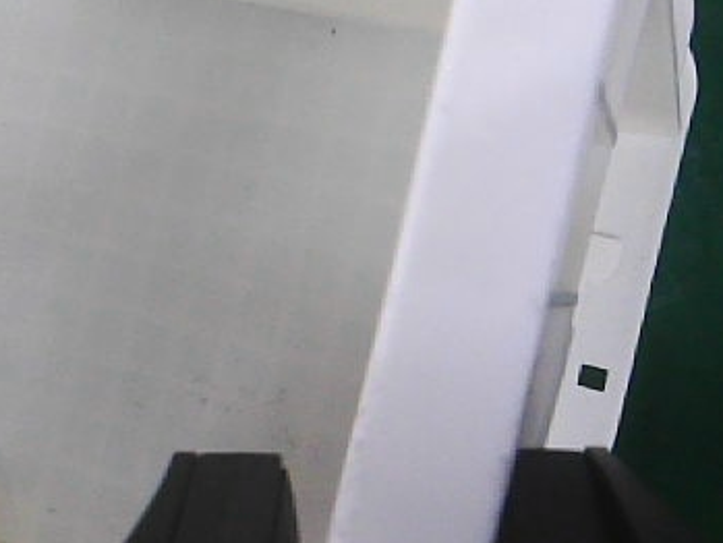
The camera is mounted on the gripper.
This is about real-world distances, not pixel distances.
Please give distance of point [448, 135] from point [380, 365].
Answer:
~2.1 cm
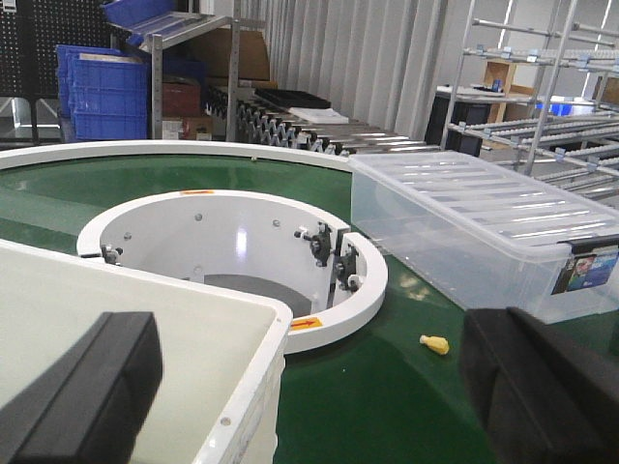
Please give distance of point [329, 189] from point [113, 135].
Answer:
~211.8 cm
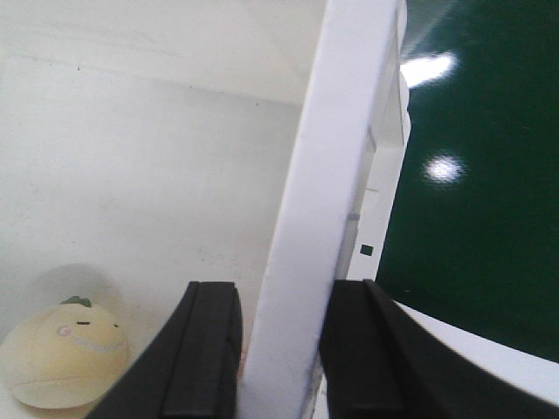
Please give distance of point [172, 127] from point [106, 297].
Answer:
~15.4 cm
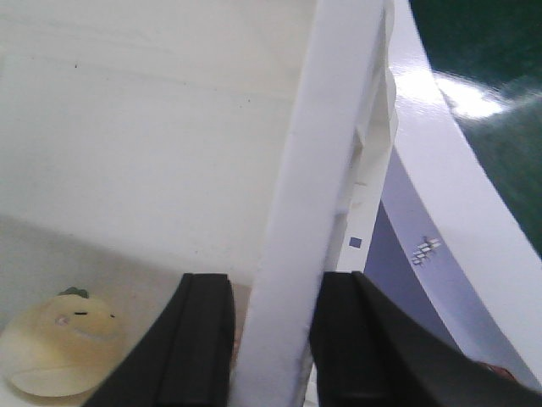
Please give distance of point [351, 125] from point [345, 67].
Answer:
~1.3 cm
